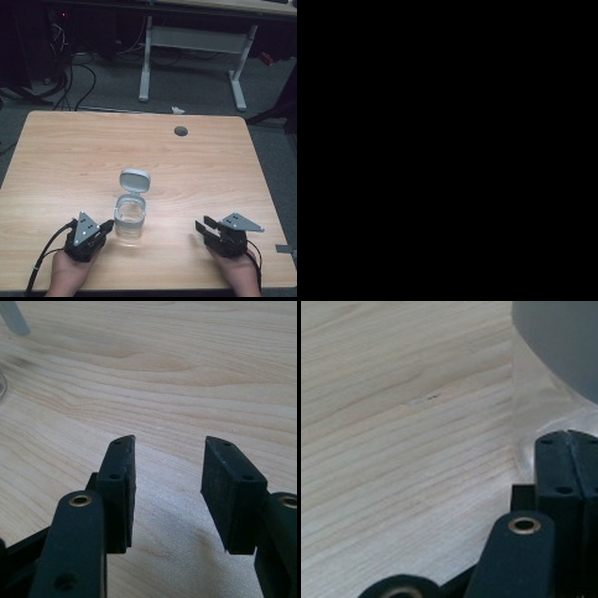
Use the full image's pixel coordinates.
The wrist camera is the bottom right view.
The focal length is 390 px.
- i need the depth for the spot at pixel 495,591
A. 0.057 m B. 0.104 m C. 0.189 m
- A
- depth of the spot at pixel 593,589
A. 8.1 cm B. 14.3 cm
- A
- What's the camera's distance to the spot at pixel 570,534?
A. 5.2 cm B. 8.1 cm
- B
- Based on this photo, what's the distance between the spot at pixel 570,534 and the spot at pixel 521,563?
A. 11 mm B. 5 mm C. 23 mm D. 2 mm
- C
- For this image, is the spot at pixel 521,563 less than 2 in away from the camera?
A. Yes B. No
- B
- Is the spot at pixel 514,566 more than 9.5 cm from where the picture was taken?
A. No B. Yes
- A
